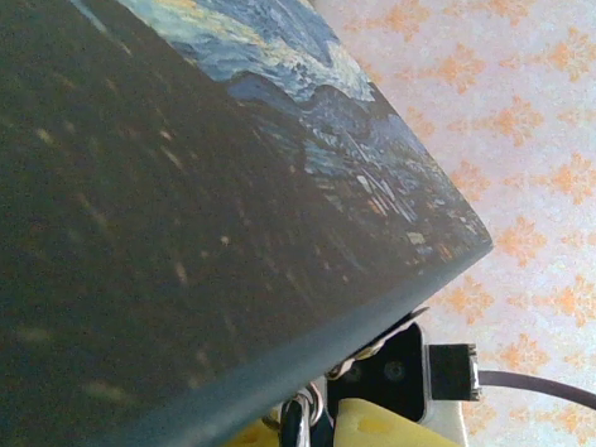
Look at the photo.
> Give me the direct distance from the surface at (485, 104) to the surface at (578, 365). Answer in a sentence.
The estimated distance from the surface at (578, 365) to the surface at (485, 104) is 13.2 inches.
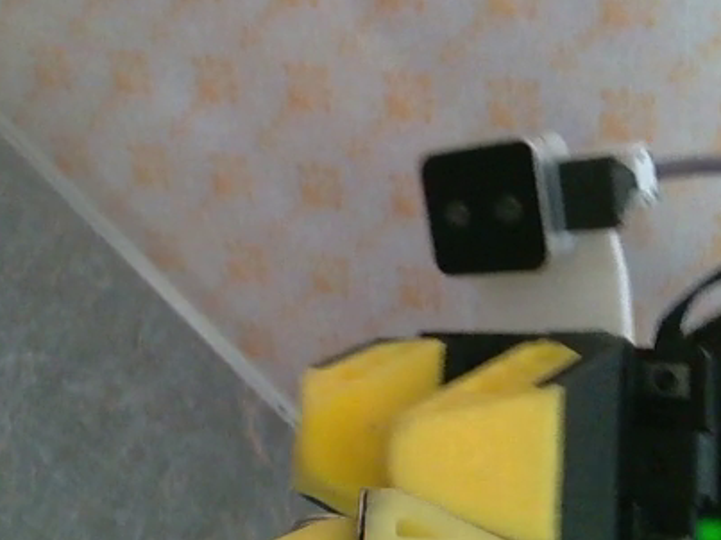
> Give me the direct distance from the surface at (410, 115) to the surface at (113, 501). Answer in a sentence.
The estimated distance from the surface at (113, 501) to the surface at (410, 115) is 16.1 inches.
